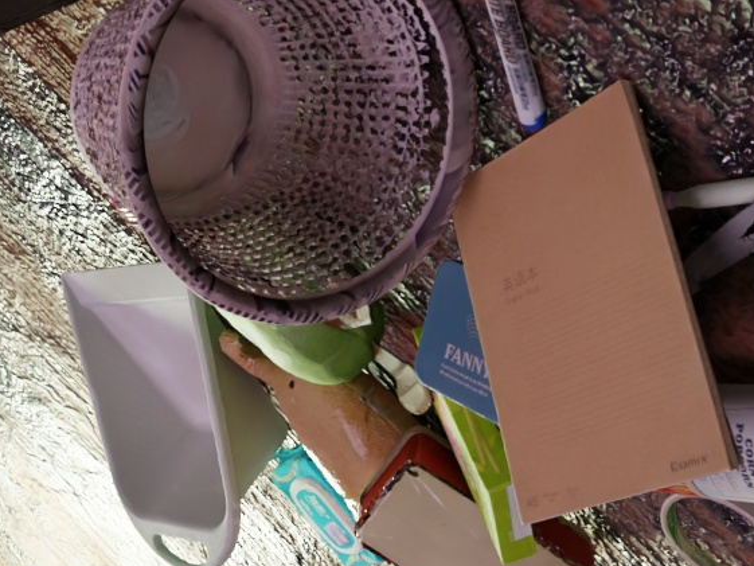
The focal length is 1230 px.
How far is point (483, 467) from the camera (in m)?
0.830
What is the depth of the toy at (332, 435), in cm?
99.7
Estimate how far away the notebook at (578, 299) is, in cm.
68.0
